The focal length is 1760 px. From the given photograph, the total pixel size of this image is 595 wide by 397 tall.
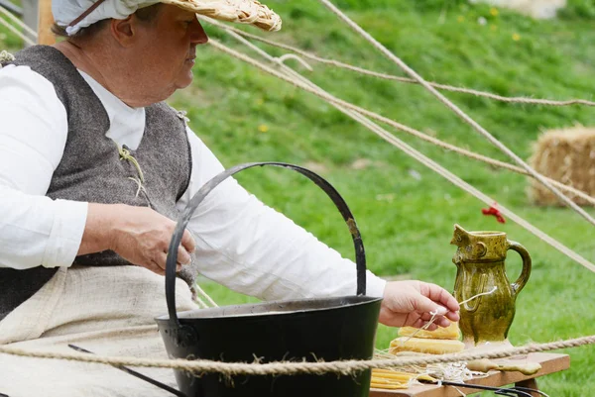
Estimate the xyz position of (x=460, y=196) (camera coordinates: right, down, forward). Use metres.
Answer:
(1.11, -0.01, 12.02)

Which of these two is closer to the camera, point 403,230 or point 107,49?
point 107,49

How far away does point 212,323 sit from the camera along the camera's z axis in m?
2.48

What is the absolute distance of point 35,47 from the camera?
330cm

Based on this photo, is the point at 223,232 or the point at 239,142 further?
the point at 239,142

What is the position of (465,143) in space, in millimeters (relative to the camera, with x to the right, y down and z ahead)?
(1328, -439, 13903)

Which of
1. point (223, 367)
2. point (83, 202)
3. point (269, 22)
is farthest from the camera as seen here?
point (269, 22)

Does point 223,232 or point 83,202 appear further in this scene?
point 223,232

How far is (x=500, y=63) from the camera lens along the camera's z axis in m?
16.1

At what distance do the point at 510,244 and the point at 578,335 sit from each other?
9.01 ft

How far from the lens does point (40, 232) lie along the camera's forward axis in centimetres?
277

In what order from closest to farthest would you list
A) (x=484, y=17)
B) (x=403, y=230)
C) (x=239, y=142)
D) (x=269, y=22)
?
(x=269, y=22), (x=403, y=230), (x=239, y=142), (x=484, y=17)

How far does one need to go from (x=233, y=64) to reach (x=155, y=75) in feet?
35.2

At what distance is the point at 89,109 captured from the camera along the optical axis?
3239 mm

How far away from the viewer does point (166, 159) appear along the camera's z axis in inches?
140

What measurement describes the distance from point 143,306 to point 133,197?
0.20 m

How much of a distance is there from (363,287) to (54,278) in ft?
1.79

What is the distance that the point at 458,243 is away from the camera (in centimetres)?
392

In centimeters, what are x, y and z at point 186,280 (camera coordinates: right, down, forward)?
(-22, 16, 351)

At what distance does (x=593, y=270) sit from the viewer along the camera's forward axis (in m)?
4.32

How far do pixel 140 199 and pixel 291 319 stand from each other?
2.87 feet

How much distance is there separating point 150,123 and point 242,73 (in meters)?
10.4

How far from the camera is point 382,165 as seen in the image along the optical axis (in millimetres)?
13066
